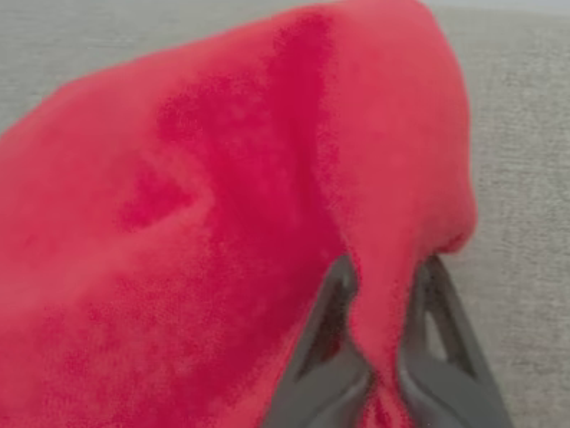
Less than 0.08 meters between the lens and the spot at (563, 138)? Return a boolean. false
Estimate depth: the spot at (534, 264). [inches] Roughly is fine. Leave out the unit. 6
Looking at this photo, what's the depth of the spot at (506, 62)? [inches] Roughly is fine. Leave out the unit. 9
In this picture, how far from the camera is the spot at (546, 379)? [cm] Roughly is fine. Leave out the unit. 13
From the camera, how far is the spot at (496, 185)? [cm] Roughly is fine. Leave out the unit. 17
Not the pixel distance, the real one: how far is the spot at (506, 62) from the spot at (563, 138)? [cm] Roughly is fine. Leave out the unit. 4
